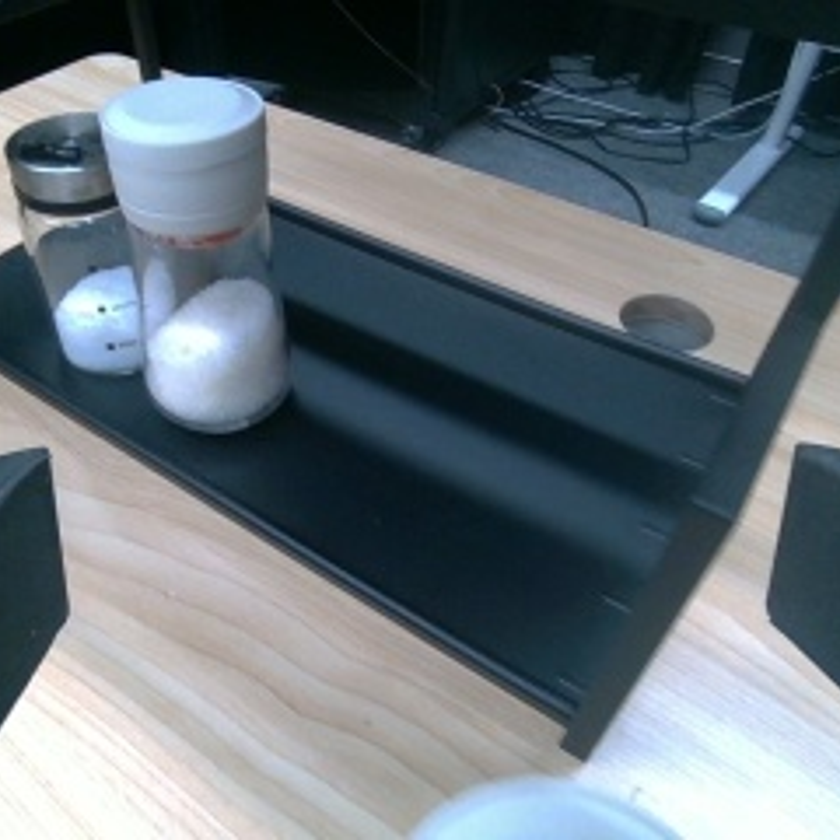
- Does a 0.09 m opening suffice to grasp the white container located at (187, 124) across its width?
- yes
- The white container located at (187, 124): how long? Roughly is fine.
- 0.14 m
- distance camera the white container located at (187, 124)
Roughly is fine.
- 0.25 m
